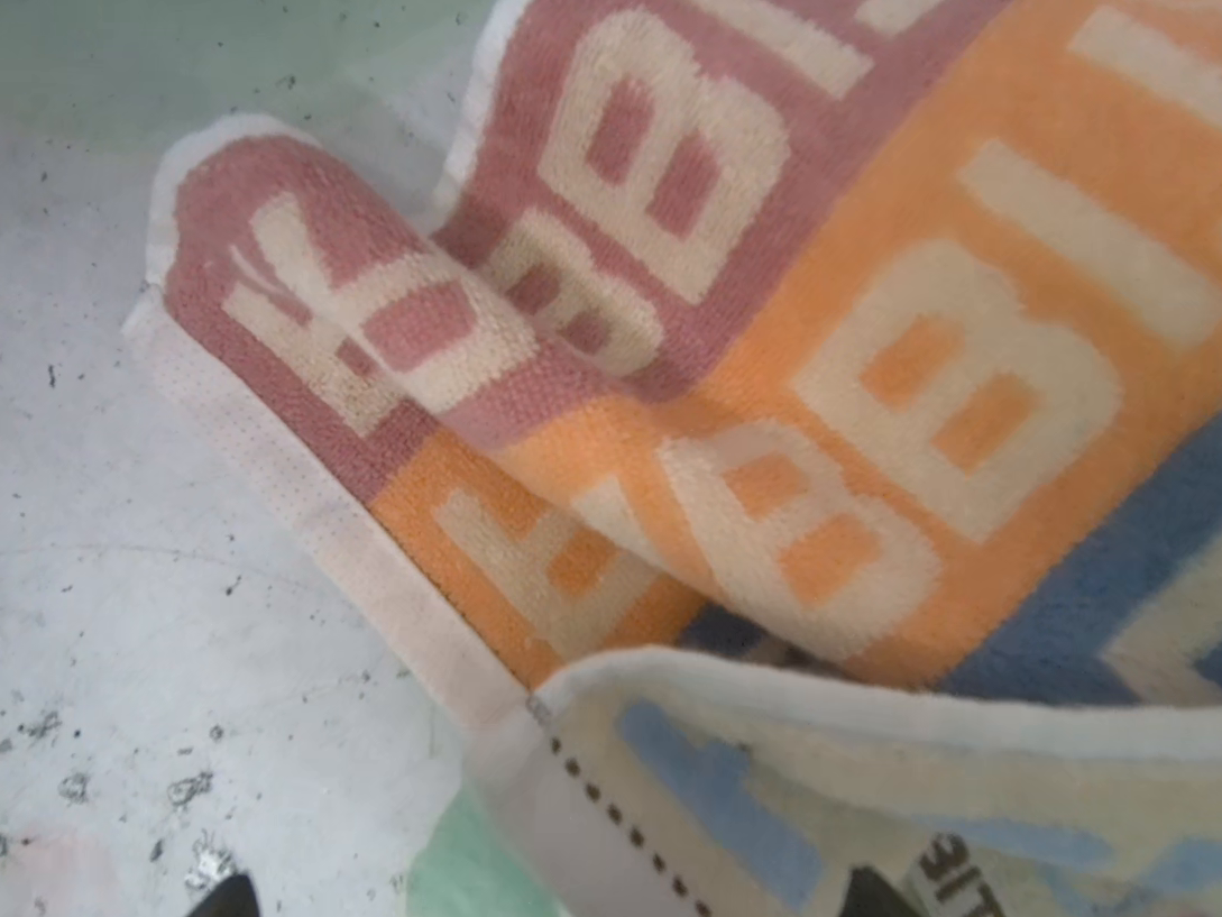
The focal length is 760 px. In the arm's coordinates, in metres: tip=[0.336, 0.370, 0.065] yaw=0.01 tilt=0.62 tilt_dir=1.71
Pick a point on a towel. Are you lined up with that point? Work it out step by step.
Towel: pixel (891, 296)
Going straight down, the gripper lands at: (570, 797)
Gap right in the image: about 0.054 m
Gap up in the image: about 0.079 m
Image right, in the arm's axes = (cos(yaw), sin(yaw)) = (cos(0.01), sin(0.01)) = (1.000, 0.010)
Image up, in the arm's axes = (-sin(yaw), cos(yaw)) = (-0.010, 1.000)
Move = gap right * image right + gap up * image up = 0.054 * (1.000, 0.010) + 0.079 * (-0.010, 1.000) = (0.053, 0.080) m
New position = tip + move = (0.336, 0.370) + (0.053, 0.080) = (0.389, 0.450) m
Distance to move = sqrt(0.053^2 + 0.080^2) = 0.096 m
Lined up (within 0.02 m)? 0.096 >= 0.02, so no
